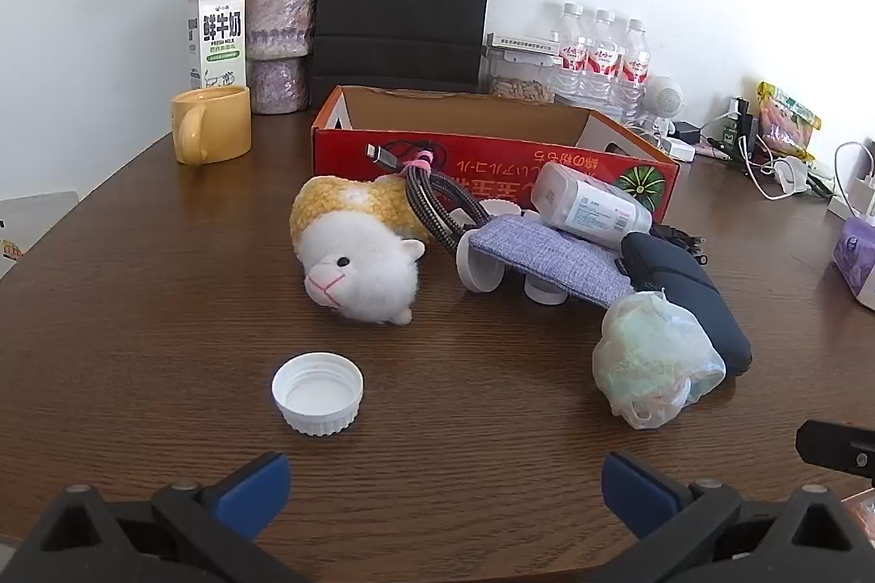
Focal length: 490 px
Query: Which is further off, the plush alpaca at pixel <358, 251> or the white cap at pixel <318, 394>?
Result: The plush alpaca is the farther one.
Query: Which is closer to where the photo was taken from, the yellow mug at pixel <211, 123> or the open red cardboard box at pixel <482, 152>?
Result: The closer one is the open red cardboard box.
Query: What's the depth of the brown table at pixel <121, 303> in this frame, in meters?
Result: Approximately 0.270m.
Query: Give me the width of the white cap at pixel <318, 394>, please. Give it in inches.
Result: Maybe 1.6in.
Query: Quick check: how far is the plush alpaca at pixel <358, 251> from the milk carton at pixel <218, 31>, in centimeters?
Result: About 55.1cm.
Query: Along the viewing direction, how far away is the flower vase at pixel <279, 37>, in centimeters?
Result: Approximately 59.8cm.
